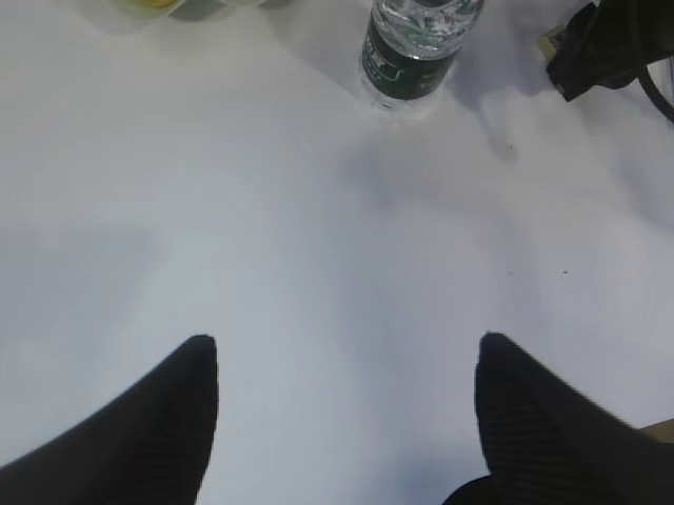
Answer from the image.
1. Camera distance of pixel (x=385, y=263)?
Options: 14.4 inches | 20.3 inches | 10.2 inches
14.4 inches
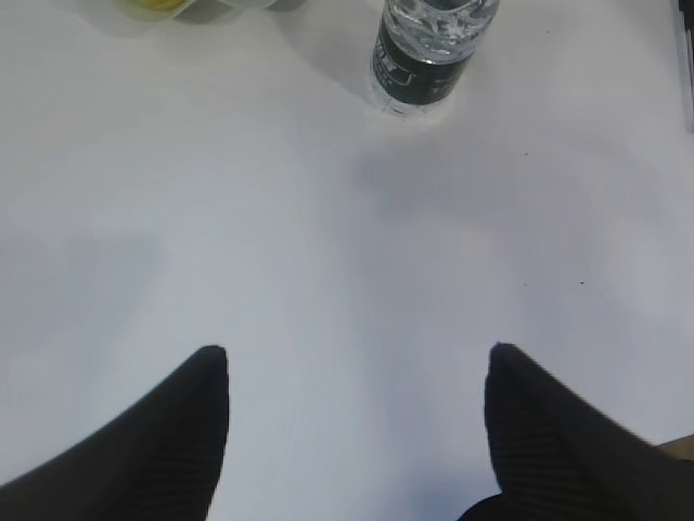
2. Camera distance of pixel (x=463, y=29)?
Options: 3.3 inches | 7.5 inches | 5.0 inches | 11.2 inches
11.2 inches
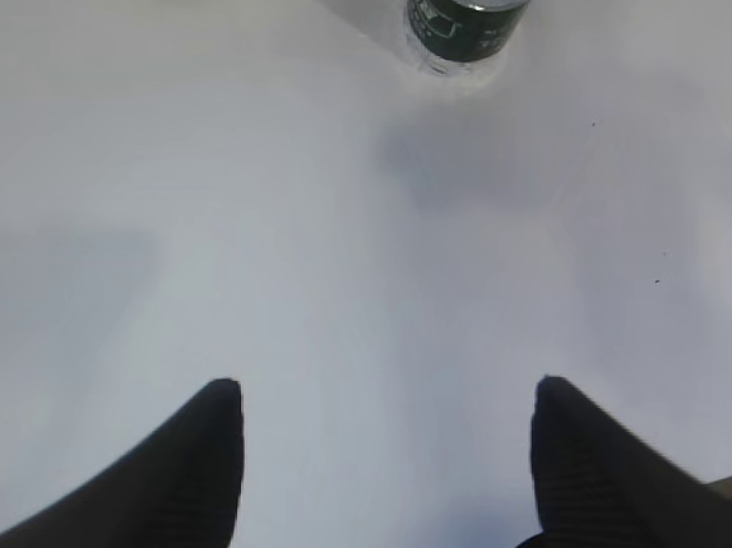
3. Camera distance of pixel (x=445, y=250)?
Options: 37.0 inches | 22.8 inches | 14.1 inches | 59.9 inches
14.1 inches
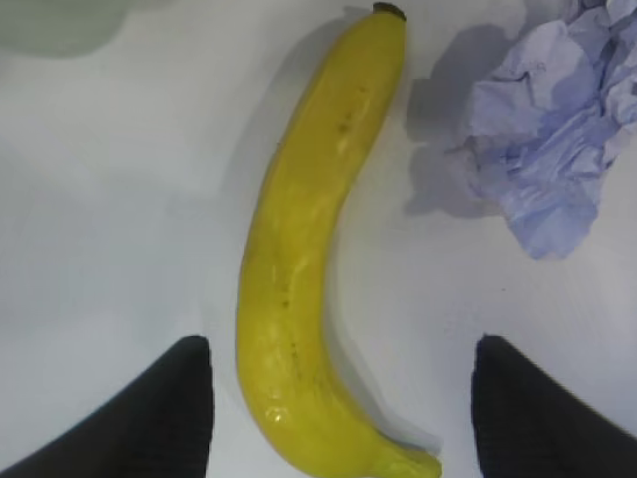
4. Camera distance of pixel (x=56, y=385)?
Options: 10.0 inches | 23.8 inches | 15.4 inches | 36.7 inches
10.0 inches
